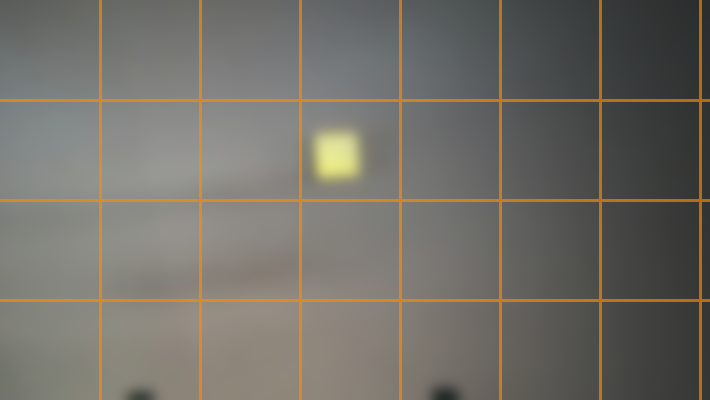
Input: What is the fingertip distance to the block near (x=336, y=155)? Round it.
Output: Around 43 cm to the block near (x=336, y=155).
